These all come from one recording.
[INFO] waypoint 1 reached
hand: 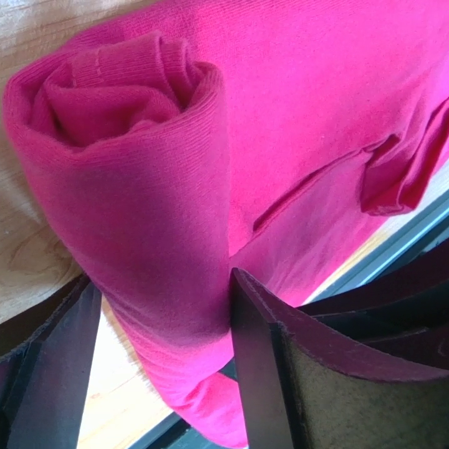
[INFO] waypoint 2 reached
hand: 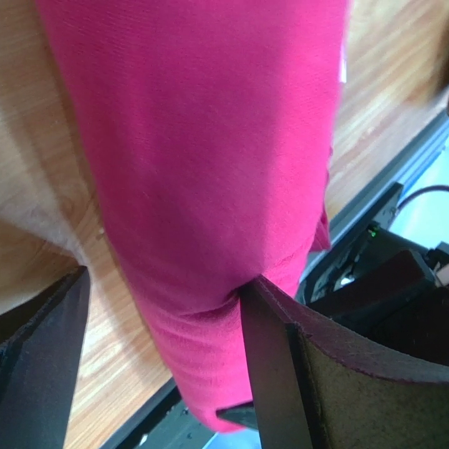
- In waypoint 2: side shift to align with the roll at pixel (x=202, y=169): 1.1cm right.
